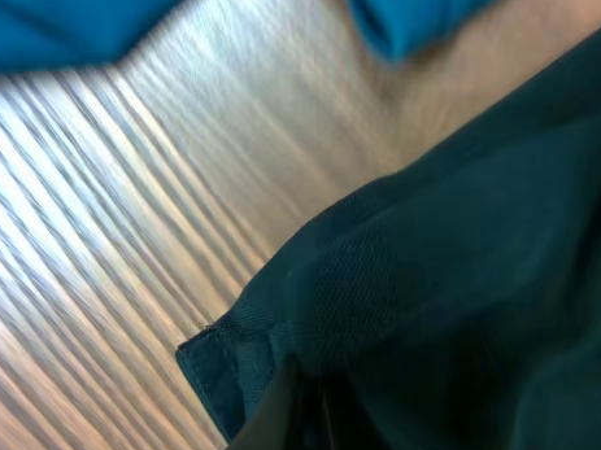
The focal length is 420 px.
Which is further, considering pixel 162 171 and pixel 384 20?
pixel 162 171

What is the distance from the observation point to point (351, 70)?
0.422ft

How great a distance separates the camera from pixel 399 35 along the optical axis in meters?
0.102

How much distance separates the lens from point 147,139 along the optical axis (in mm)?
131

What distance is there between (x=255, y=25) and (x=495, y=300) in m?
0.128

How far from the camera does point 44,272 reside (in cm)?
13.8

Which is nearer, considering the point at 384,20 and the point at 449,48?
the point at 384,20

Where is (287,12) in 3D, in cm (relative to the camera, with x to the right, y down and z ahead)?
(-0.4, -6.4, 12.6)

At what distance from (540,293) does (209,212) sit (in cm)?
12.7

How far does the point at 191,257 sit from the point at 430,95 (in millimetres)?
91

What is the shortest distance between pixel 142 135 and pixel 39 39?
0.115 ft

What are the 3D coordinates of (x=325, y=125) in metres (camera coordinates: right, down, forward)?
(0.008, -0.031, 0.131)

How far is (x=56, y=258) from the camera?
13.7 centimetres

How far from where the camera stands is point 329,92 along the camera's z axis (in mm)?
129

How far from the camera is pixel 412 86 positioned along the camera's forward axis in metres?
0.129

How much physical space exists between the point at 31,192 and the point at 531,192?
16.9cm

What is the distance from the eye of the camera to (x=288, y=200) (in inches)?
5.29

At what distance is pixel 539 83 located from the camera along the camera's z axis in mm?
135

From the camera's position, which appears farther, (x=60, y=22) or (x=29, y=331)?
(x=29, y=331)

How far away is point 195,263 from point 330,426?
0.087 metres

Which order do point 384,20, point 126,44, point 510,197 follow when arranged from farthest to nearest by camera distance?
point 510,197 > point 126,44 > point 384,20

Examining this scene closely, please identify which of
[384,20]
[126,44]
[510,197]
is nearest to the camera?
[384,20]

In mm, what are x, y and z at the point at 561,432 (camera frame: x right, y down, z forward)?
(109, 87, 171)
